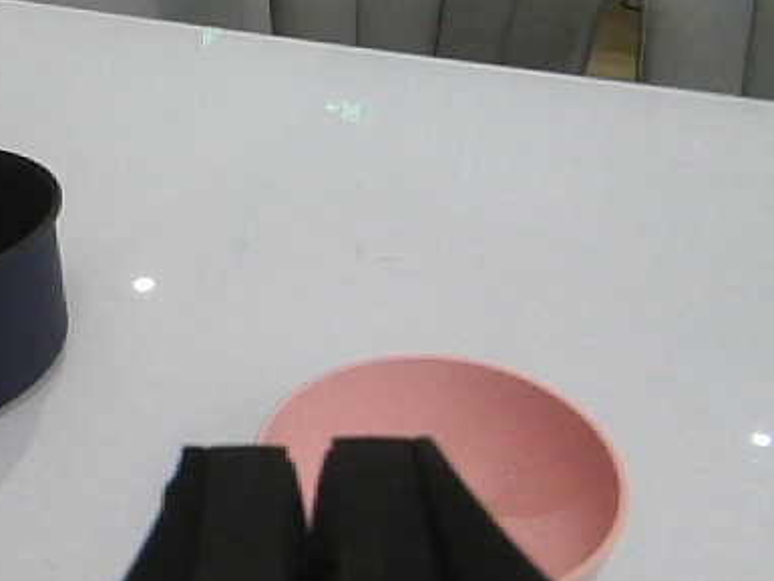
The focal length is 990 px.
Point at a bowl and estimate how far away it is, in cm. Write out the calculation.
Pixel: (539, 465)
Edges: (279, 402), (624, 507)
Apparent size = sqrt((624 - 279)**2 + (507 - 402)**2) = 361 px
True size ~ 13.3 cm
Distance from the camera = focal length * true size / apparent size = 990 * 13.3 / 361 = 36.5 cm
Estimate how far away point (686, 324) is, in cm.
55.0
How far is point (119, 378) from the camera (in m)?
0.51
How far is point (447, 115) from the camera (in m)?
0.83
